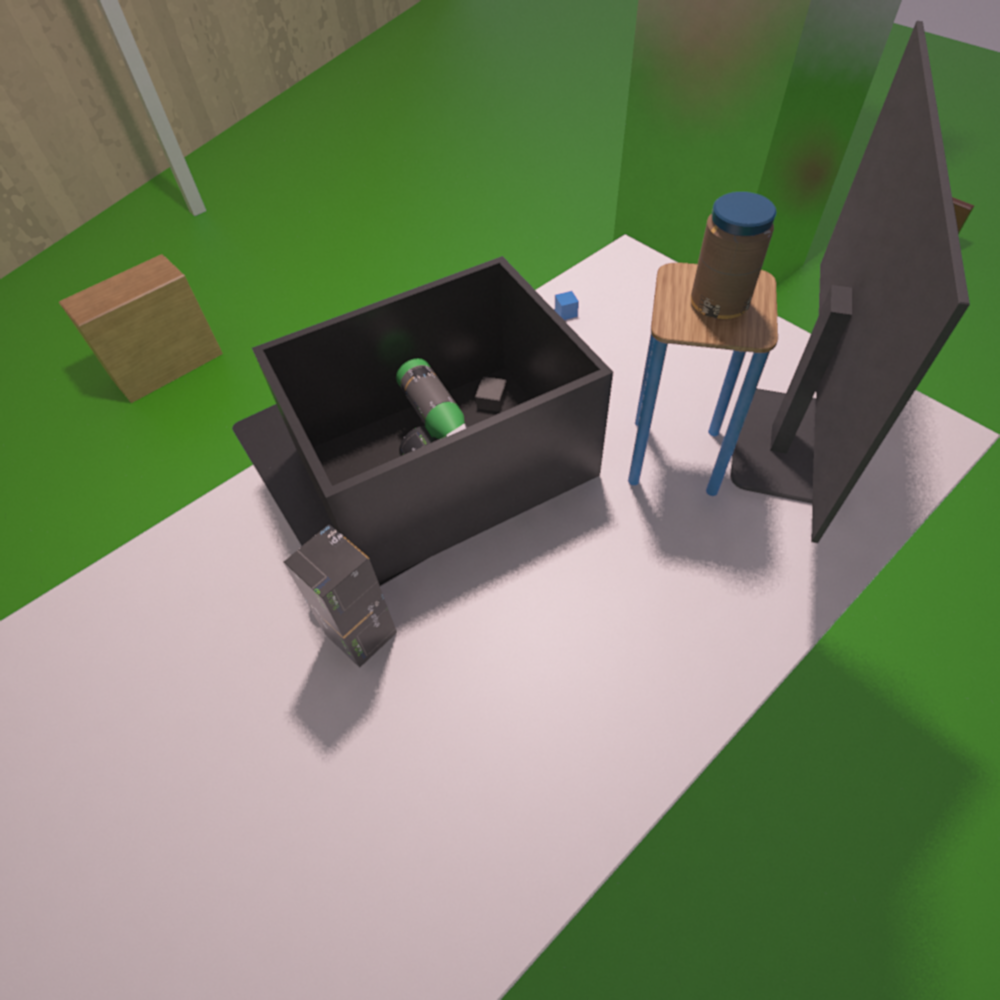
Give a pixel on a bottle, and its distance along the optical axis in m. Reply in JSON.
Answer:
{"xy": [429, 398], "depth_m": 1.001}

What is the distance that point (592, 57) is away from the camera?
4024 mm

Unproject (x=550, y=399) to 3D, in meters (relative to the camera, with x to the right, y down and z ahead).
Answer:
(0.064, -0.128, 0.858)

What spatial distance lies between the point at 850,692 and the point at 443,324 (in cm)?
142.2

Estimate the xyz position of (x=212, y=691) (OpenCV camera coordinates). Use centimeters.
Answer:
(-37.5, 24.9, 87.9)

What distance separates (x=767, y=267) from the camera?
8.295 feet

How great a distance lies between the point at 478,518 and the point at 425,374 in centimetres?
23.9

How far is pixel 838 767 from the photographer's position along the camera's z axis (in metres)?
1.629

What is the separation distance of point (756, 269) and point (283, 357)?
24.94 inches

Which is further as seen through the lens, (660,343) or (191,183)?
(191,183)

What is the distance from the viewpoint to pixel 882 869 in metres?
1.500

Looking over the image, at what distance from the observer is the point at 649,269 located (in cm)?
136.4

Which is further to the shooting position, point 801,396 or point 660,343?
point 801,396

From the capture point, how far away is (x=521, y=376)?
115.1cm

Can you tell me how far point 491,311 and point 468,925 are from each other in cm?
84.7

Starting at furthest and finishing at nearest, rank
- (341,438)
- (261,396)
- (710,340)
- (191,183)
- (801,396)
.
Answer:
(191,183) > (261,396) > (341,438) > (801,396) > (710,340)

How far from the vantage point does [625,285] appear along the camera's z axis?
1.337 meters

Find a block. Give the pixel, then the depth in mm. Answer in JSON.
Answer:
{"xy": [491, 394], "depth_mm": 1129}

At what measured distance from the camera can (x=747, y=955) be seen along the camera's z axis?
1.418 meters
